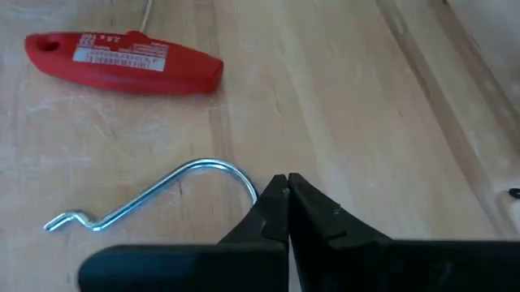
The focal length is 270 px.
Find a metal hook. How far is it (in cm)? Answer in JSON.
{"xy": [205, 162], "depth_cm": 11.0}
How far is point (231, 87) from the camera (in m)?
0.13
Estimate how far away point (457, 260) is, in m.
0.04
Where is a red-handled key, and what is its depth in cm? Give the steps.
Position in the image: (127, 63)
Edge pixels: (25, 48), (222, 72)
Span in the image = √((222 − 25)² + (72 − 48)²) = 198 px
Physical span ≈ 7.7 cm
Distance from the camera = focal length × physical span / span in the image = 270 × 7.7 / 198 = 10.5 cm
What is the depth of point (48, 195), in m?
0.10
